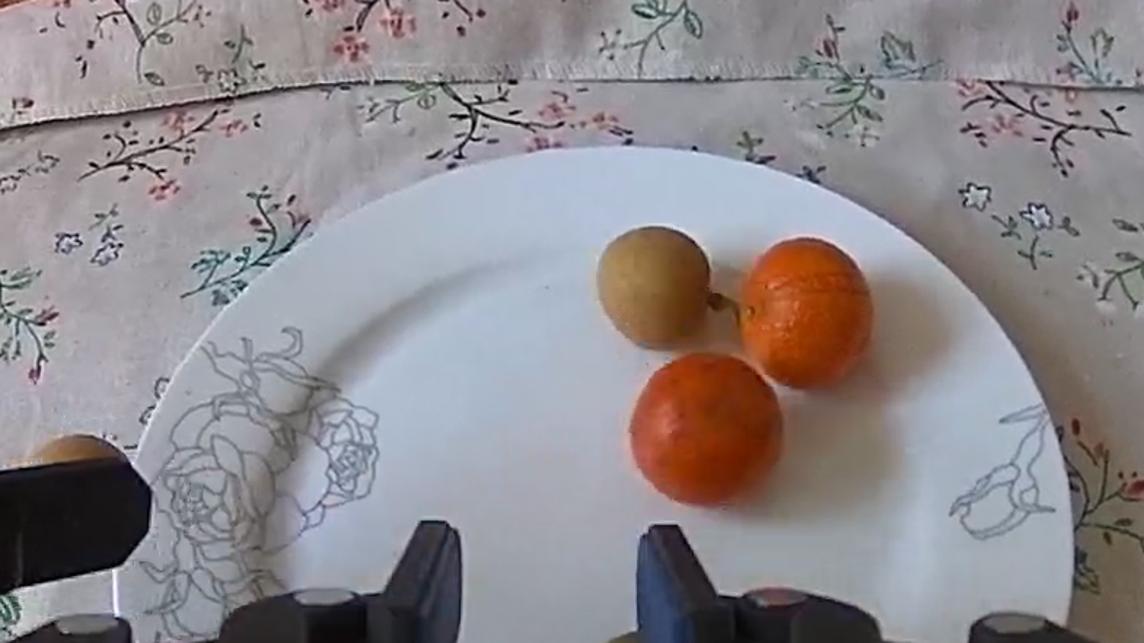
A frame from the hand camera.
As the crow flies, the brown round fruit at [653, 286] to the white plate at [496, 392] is 45 millimetres.
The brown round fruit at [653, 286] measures 26 millimetres across.
